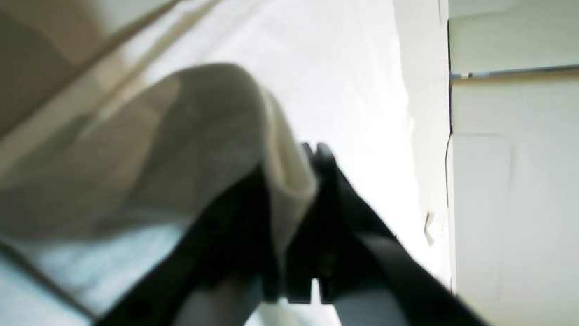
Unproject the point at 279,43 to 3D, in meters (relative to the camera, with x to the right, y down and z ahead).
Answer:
(-0.005, -0.060, 0.196)

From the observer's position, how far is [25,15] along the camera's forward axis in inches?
3.85

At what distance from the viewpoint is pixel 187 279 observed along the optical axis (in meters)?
0.068

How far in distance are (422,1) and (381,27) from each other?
0.475 feet

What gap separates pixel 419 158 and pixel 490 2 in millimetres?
227

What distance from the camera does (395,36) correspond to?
1.174ft

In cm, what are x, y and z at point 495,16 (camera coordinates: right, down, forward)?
(27.3, -19.3, 51.0)

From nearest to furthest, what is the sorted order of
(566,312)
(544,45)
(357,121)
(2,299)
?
1. (2,299)
2. (357,121)
3. (544,45)
4. (566,312)

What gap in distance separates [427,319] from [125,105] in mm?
100

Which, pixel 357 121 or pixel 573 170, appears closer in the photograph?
pixel 357 121

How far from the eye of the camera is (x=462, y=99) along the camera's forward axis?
588 millimetres

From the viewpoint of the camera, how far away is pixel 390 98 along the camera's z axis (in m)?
0.355

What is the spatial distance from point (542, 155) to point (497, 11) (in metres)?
0.233

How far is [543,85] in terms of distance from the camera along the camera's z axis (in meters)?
0.530

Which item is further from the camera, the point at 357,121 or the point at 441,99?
the point at 441,99

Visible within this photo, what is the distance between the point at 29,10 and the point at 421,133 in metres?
0.437

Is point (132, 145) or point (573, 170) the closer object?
point (132, 145)

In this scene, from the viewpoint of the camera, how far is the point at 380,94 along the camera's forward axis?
0.332 meters

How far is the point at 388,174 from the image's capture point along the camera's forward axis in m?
0.371

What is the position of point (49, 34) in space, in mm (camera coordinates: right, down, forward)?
(-63, -33, 102)

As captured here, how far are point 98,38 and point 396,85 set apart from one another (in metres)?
0.303

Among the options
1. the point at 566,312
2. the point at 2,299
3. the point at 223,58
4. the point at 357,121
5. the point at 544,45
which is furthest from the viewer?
the point at 566,312

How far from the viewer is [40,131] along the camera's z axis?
0.100 m
